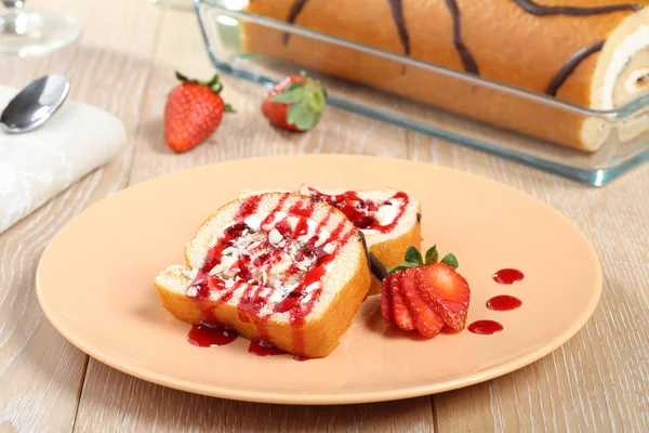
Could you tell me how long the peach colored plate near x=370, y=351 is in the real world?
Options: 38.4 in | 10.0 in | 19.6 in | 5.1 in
10.0 in
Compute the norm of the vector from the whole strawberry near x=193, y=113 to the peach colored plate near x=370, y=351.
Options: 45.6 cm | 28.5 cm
28.5 cm
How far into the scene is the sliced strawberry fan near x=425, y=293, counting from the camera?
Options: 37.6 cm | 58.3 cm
58.3 cm
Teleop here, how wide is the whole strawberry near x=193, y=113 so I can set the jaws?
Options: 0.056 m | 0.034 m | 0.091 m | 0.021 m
0.034 m
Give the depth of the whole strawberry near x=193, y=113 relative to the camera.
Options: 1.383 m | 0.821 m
0.821 m
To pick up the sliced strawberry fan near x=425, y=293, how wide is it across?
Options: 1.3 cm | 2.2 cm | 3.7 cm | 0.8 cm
3.7 cm
